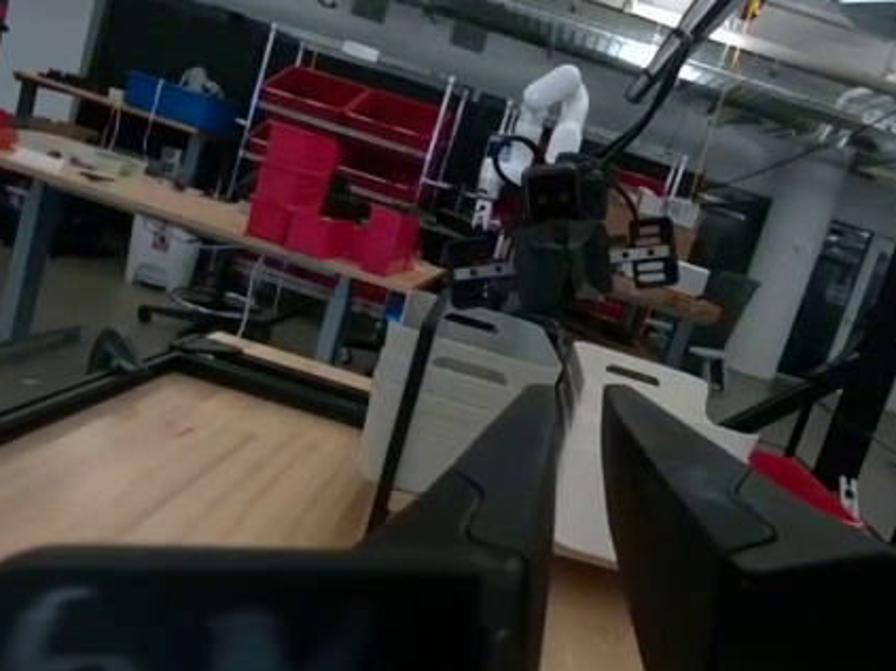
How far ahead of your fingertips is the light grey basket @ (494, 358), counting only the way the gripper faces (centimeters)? 37.4 cm
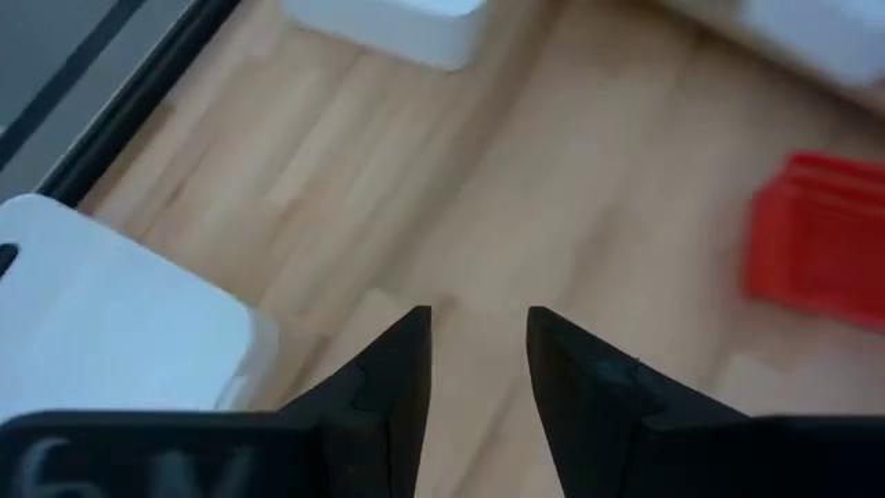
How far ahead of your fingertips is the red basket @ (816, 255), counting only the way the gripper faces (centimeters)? 24.8 cm
